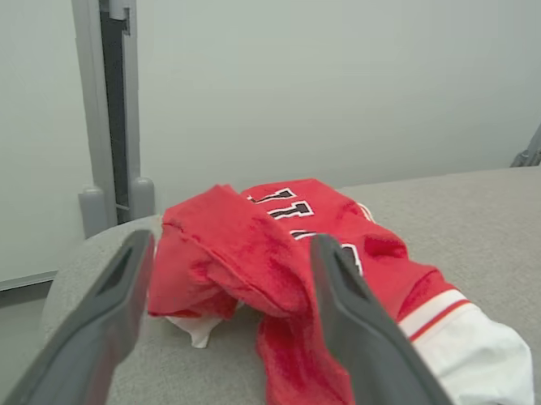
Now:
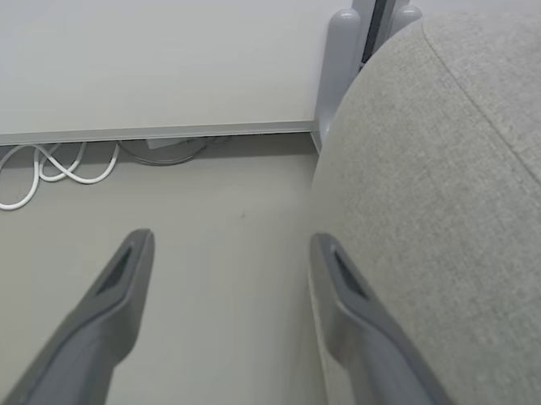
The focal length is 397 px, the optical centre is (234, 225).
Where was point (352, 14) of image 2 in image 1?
[95, 189]
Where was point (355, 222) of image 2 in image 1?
out of view
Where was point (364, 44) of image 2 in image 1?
[114, 208]
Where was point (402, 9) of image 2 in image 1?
[136, 180]
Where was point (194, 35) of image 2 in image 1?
out of view
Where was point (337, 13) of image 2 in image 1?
[82, 191]
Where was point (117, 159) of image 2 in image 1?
out of view
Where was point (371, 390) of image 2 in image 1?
on the gripper
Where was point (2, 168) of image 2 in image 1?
out of view
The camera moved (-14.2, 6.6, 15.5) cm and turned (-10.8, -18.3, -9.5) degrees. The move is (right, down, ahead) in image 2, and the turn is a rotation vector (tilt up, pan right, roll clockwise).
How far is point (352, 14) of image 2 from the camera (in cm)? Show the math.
In image 1: (95, 189)
Lens distortion: small
Corrected for the turn = (95, 189) rotated by (10.8, 18.3, 9.5) degrees = (238, 103)
Parallax in x = 238 - 352 = -114 px
Pixels from centre = 238 - 234 = 4 px
Depth = (focal length * move right - pixels from centre * move ahead) / parallax = (397 * (-14.2) - 4 * 15.5) / (-114) = (-5637.4 - 62) / (-114) = -5699.4 / (-114) = 50.0 cm
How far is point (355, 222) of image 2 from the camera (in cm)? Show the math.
In image 1: out of view, so can't triangulate
Depth ≈ 23.6 cm
